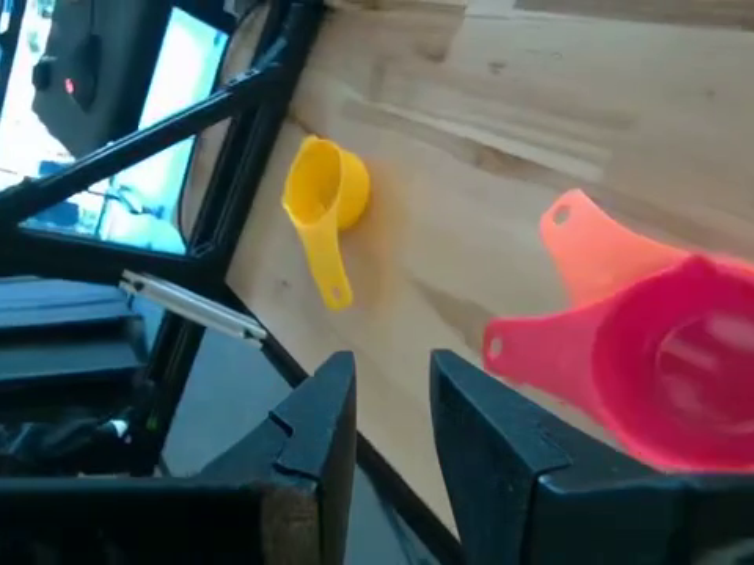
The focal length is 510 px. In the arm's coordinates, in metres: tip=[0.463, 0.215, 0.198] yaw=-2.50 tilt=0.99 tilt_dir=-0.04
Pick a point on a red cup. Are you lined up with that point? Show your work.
Red cup: pixel (709, 369)
Going straight down, the gripper lands at: (684, 378)
Error right in the image ≈ 0.010 m
Error up in the image ≈ 0.004 m
Image right, in the arm's axes = (cos(yaw), sin(yaw)) = (cos(-2.50), sin(-2.50)) = (-0.801, -0.598)
Image up, in the arm's axes = (-sin(yaw), cos(yaw)) = (0.598, -0.801)
Move = error right × image right + error up × image up = 0.010 × (-0.801, -0.598) + 0.004 × (0.598, -0.801) = (-0.006, -0.009) m
Goal = tip + move = (0.463, 0.215) + (-0.006, -0.009) = (0.457, 0.206) m
Distance to move = √((-0.006)² + (-0.009)²) = 0.011 m
Lined up (within 0.02 m)? 0.011 < 0.02, so yes
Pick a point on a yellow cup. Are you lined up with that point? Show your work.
Yellow cup: pixel (327, 198)
Going straight down, the gripper lands at: (684, 378)
Error right in the image ≈ -0.245 m
Error up in the image ≈ 0.152 m
Image right, in the arm's axes = (cos(yaw), sin(yaw)) = (cos(-2.50), sin(-2.50)) = (-0.801, -0.598)
Image up, in the arm's axes = (-sin(yaw), cos(yaw)) = (0.598, -0.801)
Move = error right × image right + error up × image up = -0.245 × (-0.801, -0.598) + 0.152 × (0.598, -0.801) = (0.287, 0.025) m
Goal = tip + move = (0.463, 0.215) + (0.287, 0.025) = (0.750, 0.240) m
Distance to move = √(0.287² + 0.025²) = 0.288 m
Lined up (within 0.02 m)? 0.288 ≥ 0.02, so no
